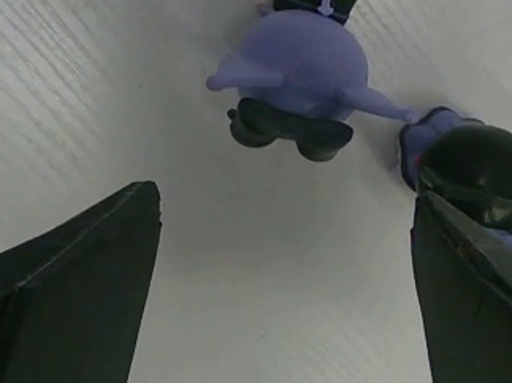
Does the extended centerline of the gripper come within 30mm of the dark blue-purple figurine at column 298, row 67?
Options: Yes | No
Yes
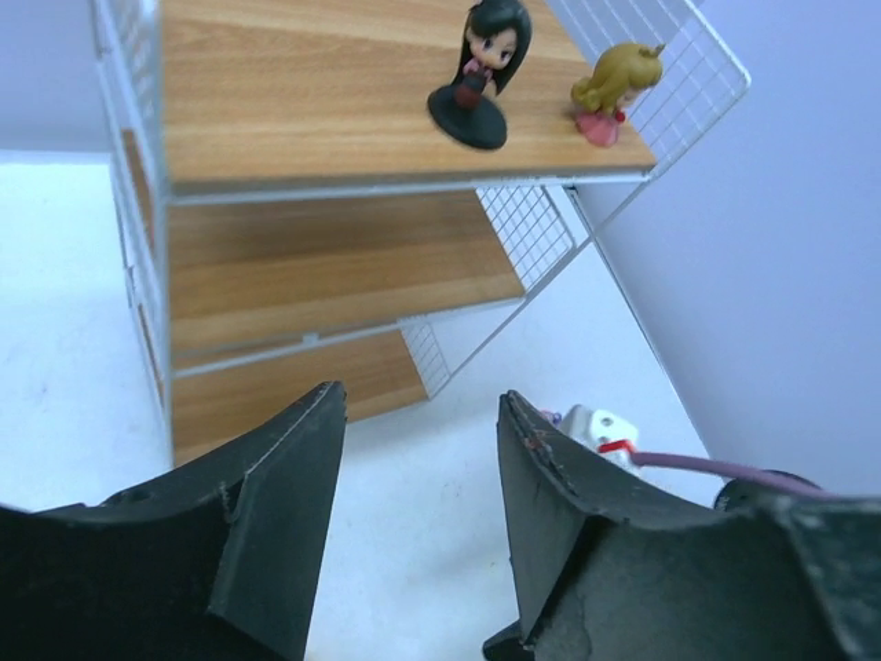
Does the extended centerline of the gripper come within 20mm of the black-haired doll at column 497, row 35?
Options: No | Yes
No
